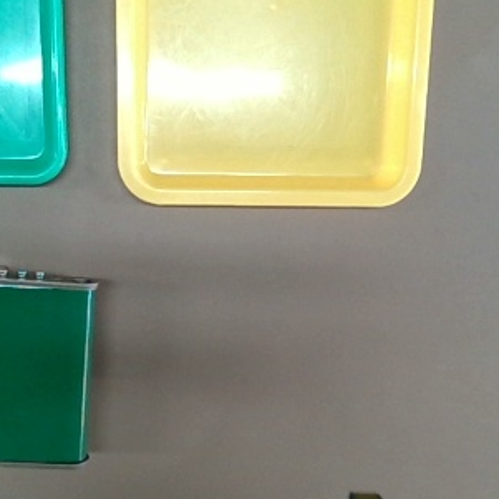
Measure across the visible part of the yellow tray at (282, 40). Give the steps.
Real span ≈ 26.5 cm
Edges: (118, 40), (430, 40)
Apparent span = 430 − 118 = 312 px
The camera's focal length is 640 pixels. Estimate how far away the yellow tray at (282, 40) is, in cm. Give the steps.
Distance from the camera = focal length × real span / apparent span = 640 × 26.5 / 312 = 54.4 cm
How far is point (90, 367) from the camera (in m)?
0.533
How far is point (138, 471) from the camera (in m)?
0.617
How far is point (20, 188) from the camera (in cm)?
55.7
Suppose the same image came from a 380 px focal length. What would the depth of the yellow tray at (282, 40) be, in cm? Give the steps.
Distance from the camera = focal length × real span / apparent span = 380 × 26.5 / 312 = 32.3 cm
